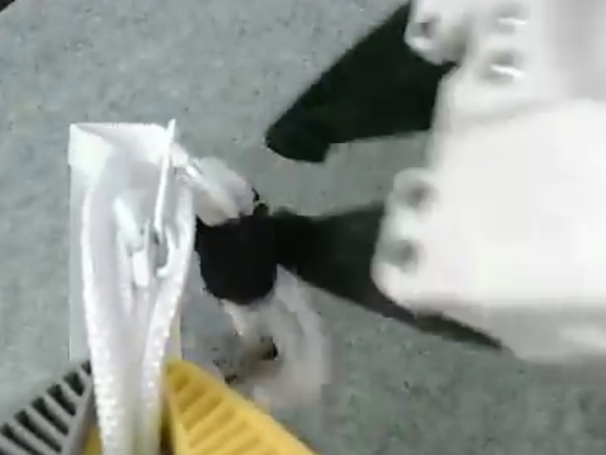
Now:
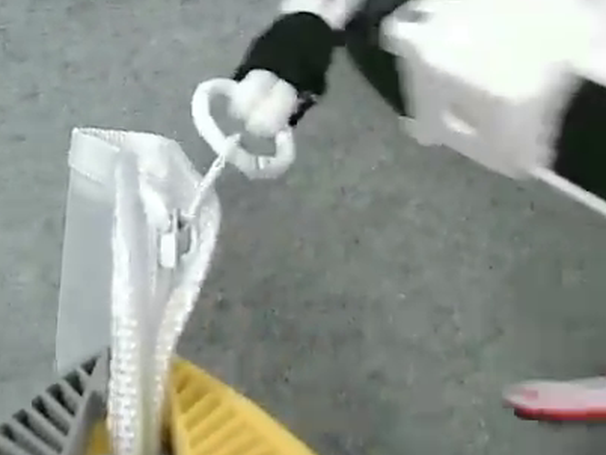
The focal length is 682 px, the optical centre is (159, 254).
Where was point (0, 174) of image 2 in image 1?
[18, 237]
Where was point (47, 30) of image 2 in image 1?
[22, 93]
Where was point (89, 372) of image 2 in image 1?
on the gripper
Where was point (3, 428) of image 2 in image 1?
on the gripper
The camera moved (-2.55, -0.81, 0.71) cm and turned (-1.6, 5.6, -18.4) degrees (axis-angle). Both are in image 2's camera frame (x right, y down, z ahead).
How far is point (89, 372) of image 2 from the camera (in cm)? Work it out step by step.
In image 1: it moves with the camera, so can't triangulate
Estimated depth ~ 12.3 cm
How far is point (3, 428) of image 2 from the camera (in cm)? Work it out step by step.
In image 1: it moves with the camera, so can't triangulate
Estimated depth ~ 10.5 cm
